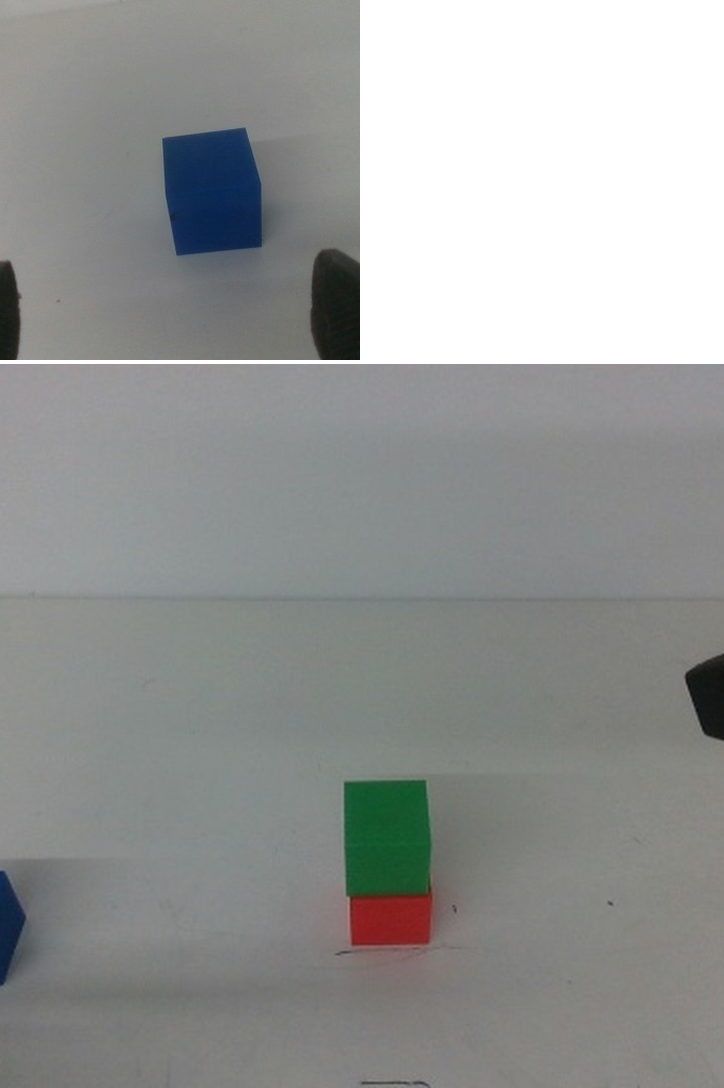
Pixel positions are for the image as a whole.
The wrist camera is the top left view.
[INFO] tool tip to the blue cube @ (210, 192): 118mm.
